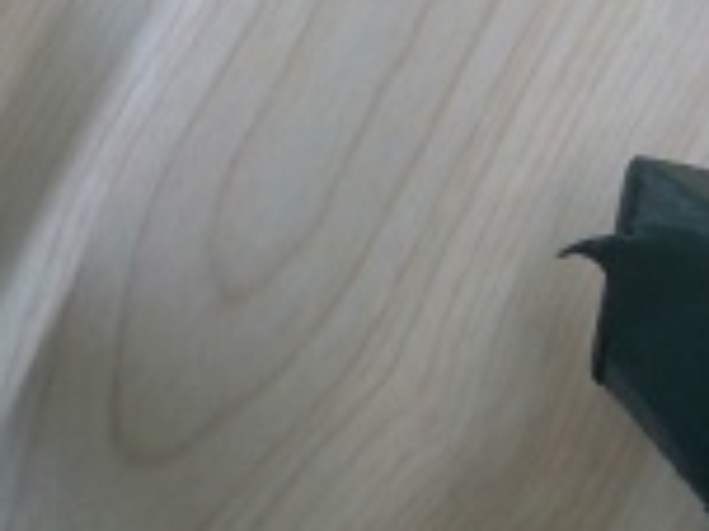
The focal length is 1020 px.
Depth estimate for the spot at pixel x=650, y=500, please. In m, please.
About 0.116 m.

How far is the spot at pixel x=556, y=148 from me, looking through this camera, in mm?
About 121 mm.

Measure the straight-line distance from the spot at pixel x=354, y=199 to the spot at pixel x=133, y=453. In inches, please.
About 1.5 in.

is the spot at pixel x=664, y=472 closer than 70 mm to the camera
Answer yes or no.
No.

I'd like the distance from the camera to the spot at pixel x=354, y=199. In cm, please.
About 12.1 cm.

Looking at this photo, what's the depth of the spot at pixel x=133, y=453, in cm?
About 11.7 cm.

